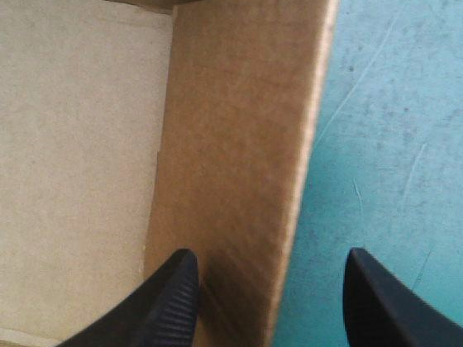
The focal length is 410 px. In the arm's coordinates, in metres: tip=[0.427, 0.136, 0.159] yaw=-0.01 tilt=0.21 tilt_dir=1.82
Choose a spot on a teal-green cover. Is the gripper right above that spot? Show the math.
Teal-green cover: at (417, 179)
Spot straight below the gripper: (268, 277)
Offset right in the image ≈ 0.067 m
Offset up in the image ≈ 0.018 m
Image right, in the arm's axes = (cos(yaw), sin(yaw)) = (cos(-0.01), sin(-0.01)) = (1.000, -0.010)
Image up, in the arm's axes = (-sin(yaw), cos(yaw)) = (0.010, 1.000)
Move = offset right × image right + offset up × image up = 0.067 × (1.000, -0.010) + 0.018 × (0.010, 1.000) = (0.067, 0.017) m
New position = tip + move = (0.427, 0.136) + (0.067, 0.017) = (0.494, 0.153) m
Distance to move = √(0.067² + 0.017²) = 0.069 m
Lined up (within 0.02 m)? 0.069 ≥ 0.02, so no
